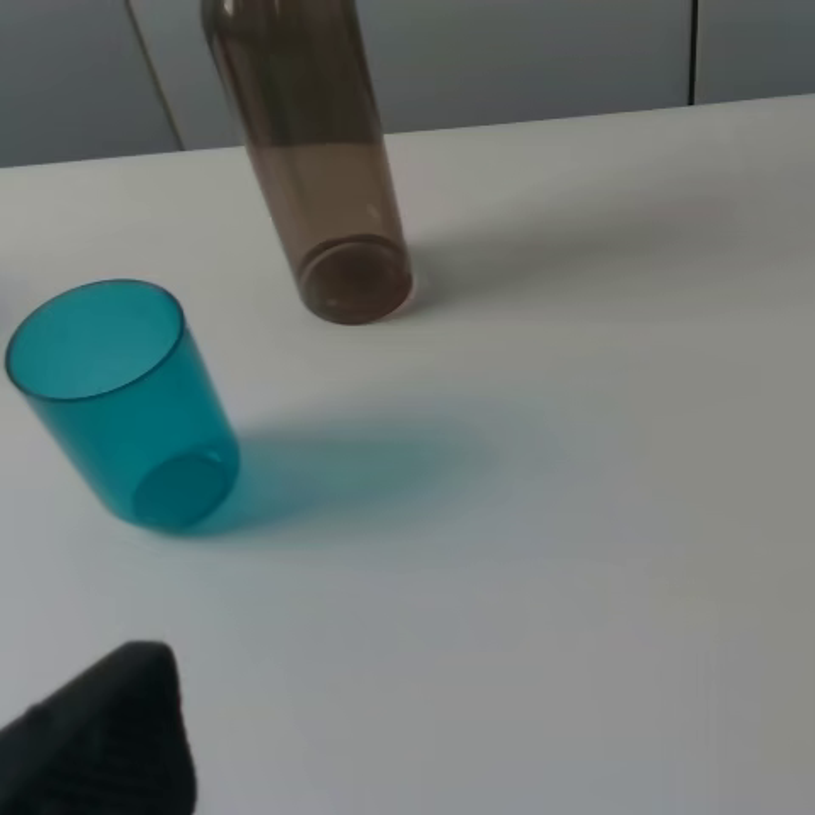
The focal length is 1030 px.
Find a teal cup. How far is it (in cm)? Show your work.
Location: (124, 406)
Edge pixels: (60, 296), (219, 505)
Apparent span = √((219 − 60)² + (505 − 296)²) = 263 px
Actual span ≈ 10.8 cm
Depth = focal length × actual span ÷ apparent span = 1030 × 10.8 ÷ 263 = 42.3 cm
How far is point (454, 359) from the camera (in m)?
0.513
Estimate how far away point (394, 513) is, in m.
0.455
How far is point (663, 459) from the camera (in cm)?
46.8
